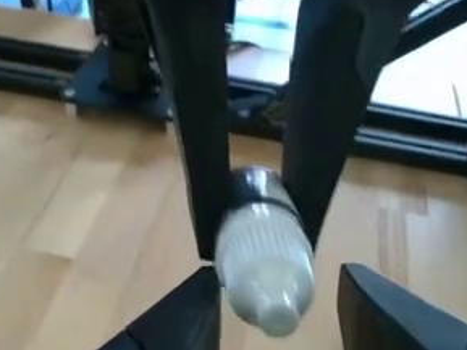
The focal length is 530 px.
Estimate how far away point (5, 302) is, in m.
0.378
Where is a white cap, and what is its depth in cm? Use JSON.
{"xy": [270, 270], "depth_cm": 9.0}
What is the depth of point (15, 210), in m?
0.442
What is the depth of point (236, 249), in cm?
9.6
